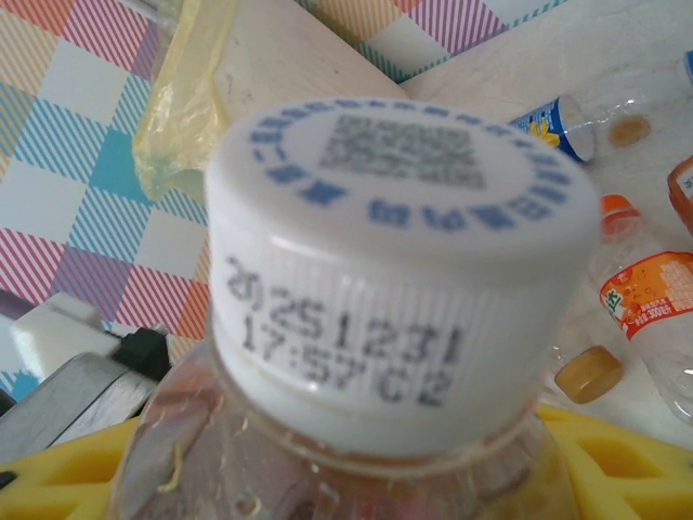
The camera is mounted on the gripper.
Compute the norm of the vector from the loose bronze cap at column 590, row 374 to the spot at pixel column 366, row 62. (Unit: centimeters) 38 cm
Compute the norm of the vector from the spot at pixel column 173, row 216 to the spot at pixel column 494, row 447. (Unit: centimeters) 65 cm
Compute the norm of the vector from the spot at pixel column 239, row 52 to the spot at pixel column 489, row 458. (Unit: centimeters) 41 cm
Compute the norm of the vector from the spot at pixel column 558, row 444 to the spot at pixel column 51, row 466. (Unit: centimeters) 8 cm
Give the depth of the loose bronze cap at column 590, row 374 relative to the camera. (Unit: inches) 11 in
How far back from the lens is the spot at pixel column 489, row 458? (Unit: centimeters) 6 cm
